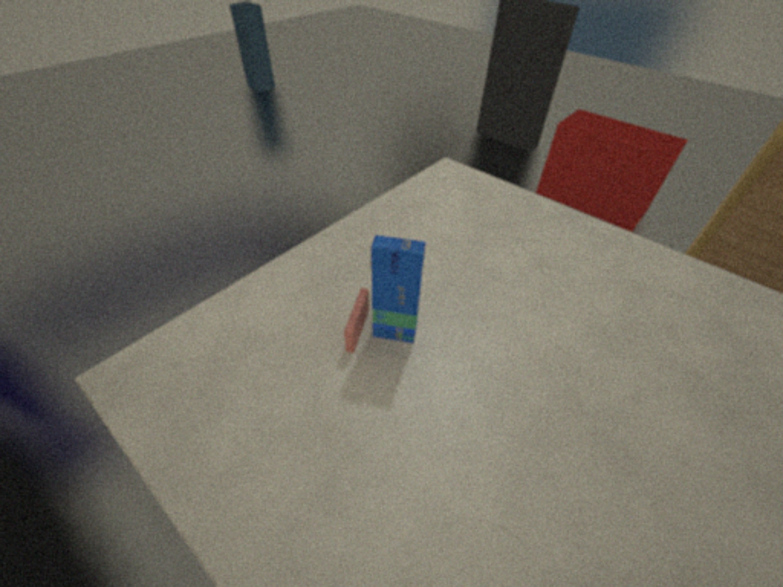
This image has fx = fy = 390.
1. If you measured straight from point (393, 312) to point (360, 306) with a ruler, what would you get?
approx. 35 millimeters
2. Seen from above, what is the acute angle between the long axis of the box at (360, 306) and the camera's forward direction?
approx. 11 deg
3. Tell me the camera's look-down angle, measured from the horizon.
approx. 46 deg
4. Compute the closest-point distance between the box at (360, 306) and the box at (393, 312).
approx. 11 millimeters
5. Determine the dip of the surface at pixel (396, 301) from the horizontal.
approx. 90 deg
